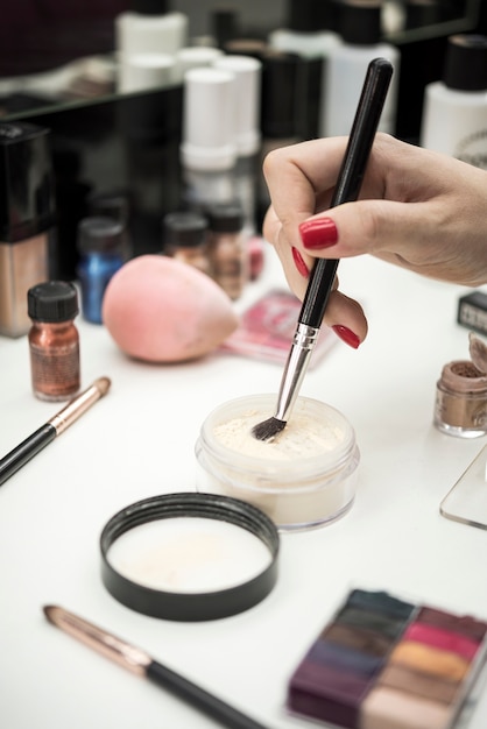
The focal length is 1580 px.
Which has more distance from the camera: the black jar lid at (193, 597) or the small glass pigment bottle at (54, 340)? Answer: It would be the small glass pigment bottle.
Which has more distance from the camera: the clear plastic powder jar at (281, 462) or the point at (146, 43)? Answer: It would be the point at (146, 43).
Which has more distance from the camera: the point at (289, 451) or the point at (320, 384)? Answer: It would be the point at (320, 384).
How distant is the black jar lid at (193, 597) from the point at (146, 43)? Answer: My estimate is 48.9 centimetres.
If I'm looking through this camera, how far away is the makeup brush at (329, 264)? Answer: 69.3 centimetres or so.
